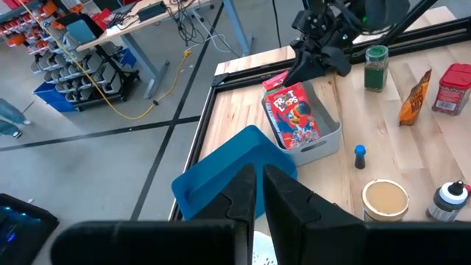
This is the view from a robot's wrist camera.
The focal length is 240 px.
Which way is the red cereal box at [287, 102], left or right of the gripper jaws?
right
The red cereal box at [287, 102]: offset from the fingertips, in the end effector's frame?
right by 8.6 centimetres, down by 4.5 centimetres, forward by 36.4 centimetres
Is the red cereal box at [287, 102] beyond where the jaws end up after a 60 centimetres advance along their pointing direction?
no
